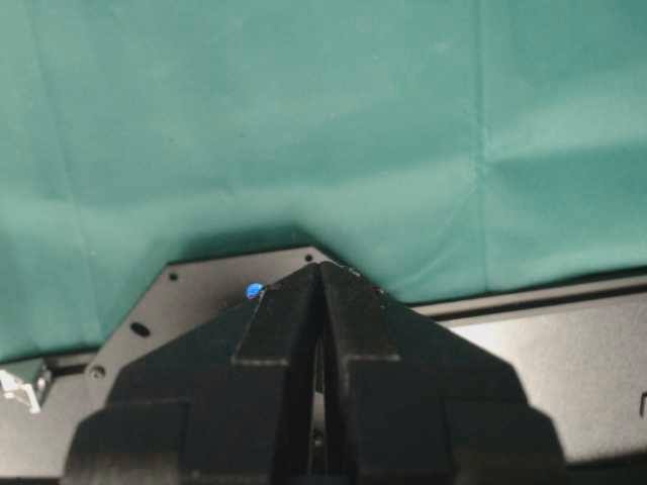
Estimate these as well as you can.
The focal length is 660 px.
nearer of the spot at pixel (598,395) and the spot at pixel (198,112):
the spot at pixel (198,112)
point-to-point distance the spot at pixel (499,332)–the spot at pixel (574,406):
3.1 inches
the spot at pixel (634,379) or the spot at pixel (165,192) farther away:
the spot at pixel (634,379)
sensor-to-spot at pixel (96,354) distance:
14.2 inches
